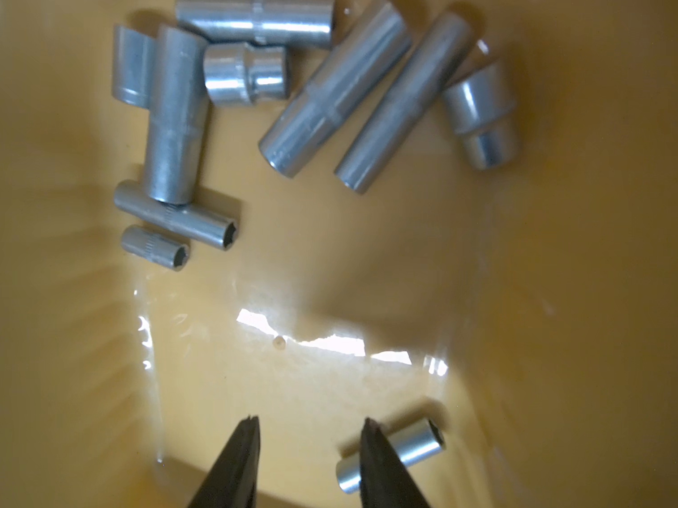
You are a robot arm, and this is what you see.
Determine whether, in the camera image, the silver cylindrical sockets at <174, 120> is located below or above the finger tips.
The silver cylindrical sockets at <174, 120> appears above the finger tips in the camera image.
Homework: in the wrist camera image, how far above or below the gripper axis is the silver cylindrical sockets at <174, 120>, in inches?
In the eye-in-hand camera, the up/down gap between the gripper's aim and the silver cylindrical sockets at <174, 120> is 3.3 in up.
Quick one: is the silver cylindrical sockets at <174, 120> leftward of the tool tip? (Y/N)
Y
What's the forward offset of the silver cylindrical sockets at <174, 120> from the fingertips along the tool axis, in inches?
Along the gripper's pointing direction, the silver cylindrical sockets at <174, 120> lies ahead of the fingertips by 1.6 in.
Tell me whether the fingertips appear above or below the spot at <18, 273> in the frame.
In the frame, the fingertips are below the spot at <18, 273>.
